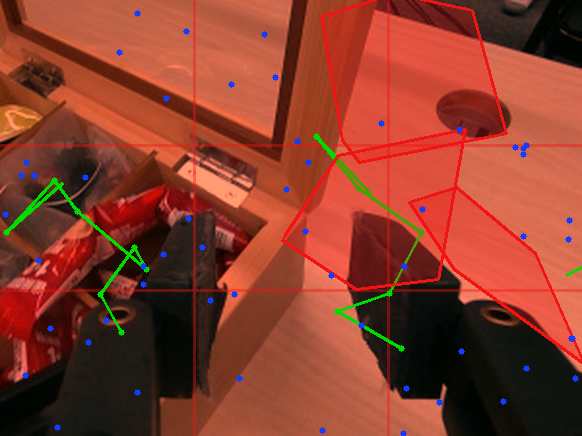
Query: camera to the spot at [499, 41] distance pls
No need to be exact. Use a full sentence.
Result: The camera is separated from the spot at [499, 41] by 137 centimeters.
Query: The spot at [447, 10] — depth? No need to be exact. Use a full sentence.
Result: Seen from the camera, the spot at [447, 10] lies at a depth of 146 centimeters.
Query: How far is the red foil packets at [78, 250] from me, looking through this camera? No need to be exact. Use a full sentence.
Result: Relative to the camera, the red foil packets at [78, 250] sit at a depth of 16 centimeters.
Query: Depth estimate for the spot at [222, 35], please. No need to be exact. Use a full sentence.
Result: The picture puts the spot at [222, 35] at a depth of 37 centimeters.
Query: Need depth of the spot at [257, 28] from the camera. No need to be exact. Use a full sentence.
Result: The spot at [257, 28] appears at a camera distance of 38 centimeters.
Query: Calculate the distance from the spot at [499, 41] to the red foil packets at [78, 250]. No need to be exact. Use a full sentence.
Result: The direct distance between the spot at [499, 41] and the red foil packets at [78, 250] works out to 152 centimeters.
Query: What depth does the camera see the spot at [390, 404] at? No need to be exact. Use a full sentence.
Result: The spot at [390, 404] lies at roughly 21 centimeters from the camera.
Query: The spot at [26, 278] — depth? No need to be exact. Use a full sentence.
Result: The camera sees the spot at [26, 278] at a depth of 15 centimeters.
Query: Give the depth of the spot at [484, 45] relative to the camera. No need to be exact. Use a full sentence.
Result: In camera coordinates, the spot at [484, 45] has a depth of 36 centimeters.
